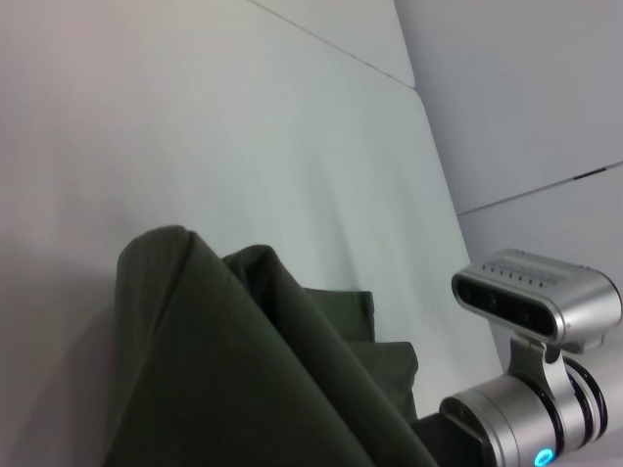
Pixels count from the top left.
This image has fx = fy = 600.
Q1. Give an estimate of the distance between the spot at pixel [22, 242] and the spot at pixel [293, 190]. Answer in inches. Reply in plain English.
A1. Taking depth into account, the spot at pixel [22, 242] and the spot at pixel [293, 190] are 10.2 inches apart.

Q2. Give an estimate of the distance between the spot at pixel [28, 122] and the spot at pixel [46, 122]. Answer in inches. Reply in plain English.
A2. Taking depth into account, the spot at pixel [28, 122] and the spot at pixel [46, 122] are 0.4 inches apart.

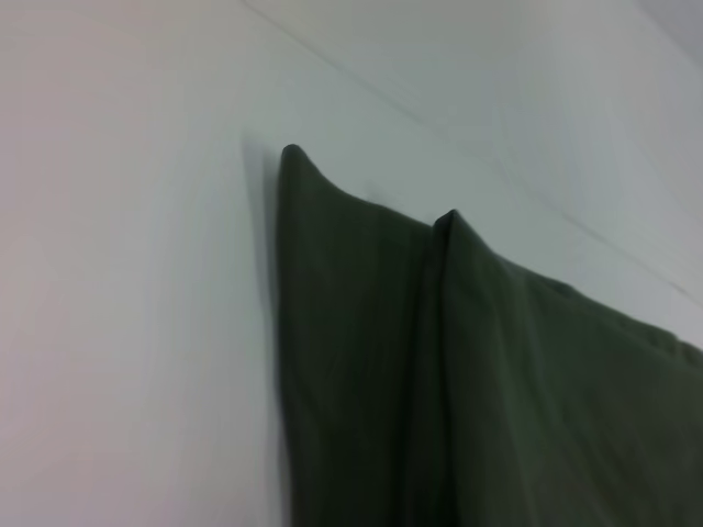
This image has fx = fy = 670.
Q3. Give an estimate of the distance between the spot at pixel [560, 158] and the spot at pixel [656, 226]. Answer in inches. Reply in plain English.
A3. Taking depth into account, the spot at pixel [560, 158] and the spot at pixel [656, 226] are 4.9 inches apart.

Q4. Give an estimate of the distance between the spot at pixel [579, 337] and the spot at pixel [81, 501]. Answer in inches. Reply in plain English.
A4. Taking depth into account, the spot at pixel [579, 337] and the spot at pixel [81, 501] are 11.3 inches apart.

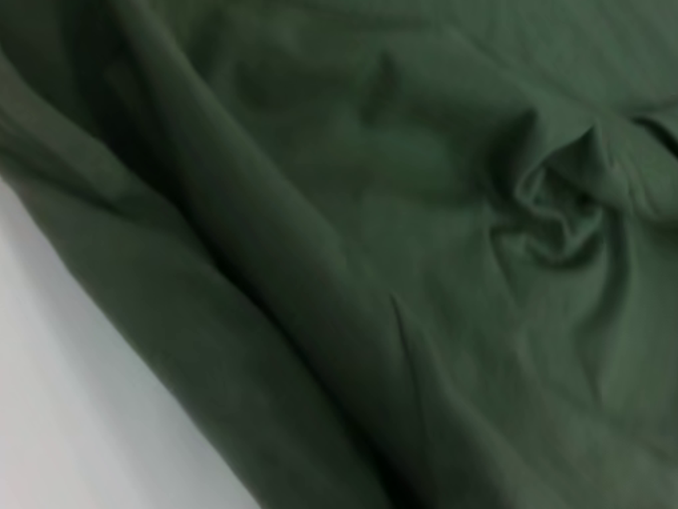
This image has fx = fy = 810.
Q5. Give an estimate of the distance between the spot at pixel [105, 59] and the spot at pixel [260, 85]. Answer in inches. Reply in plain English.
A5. Taking depth into account, the spot at pixel [105, 59] and the spot at pixel [260, 85] are 2.1 inches apart.

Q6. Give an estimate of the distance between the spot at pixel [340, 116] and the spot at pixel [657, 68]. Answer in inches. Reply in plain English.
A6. Taking depth into account, the spot at pixel [340, 116] and the spot at pixel [657, 68] are 8.6 inches apart.

